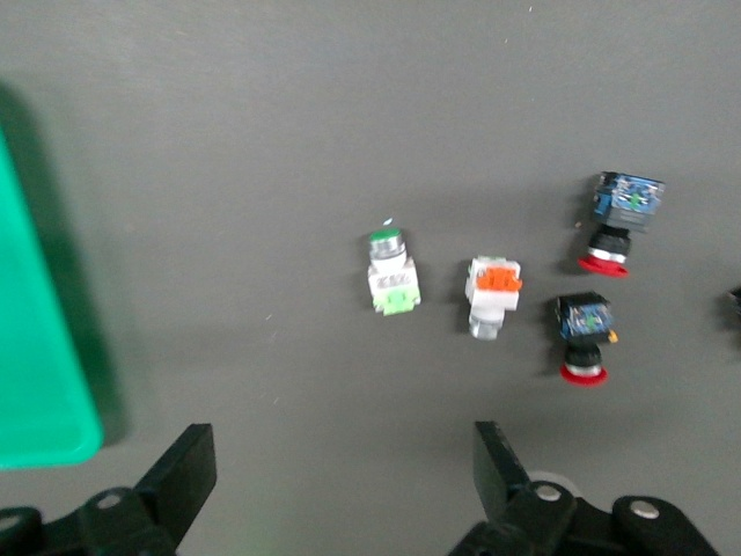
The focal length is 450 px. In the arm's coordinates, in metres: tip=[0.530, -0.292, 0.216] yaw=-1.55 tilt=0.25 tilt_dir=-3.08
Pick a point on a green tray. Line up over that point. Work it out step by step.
Green tray: pixel (50, 425)
Spot straight below the gripper: (357, 269)
Error right in the picture ~ -0.297 m
Error up in the picture ~ -0.149 m
Picture right, in the arm's axes = (cos(yaw), sin(yaw)) = (cos(-1.55), sin(-1.55)) = (0.021, -1.000)
Picture up, in the arm's axes = (-sin(yaw), cos(yaw)) = (1.000, 0.021)
Move = error right * picture right + error up * picture up = -0.297 * (0.021, -1.000) + (-0.149) * (1.000, 0.021) = (-0.155, 0.294) m
Target = tip + move = (0.530, -0.292) + (-0.155, 0.294) = (0.375, 0.002) m
Length of the move = sqrt((-0.155)**2 + 0.294**2) = 0.332 m
Lined up before moving (within 0.02 m)? 0.332 >= 0.02, so no
